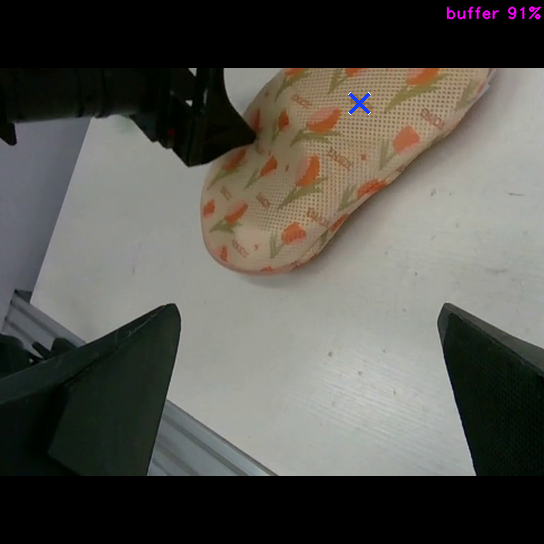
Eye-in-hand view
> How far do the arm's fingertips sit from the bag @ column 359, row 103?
239 mm
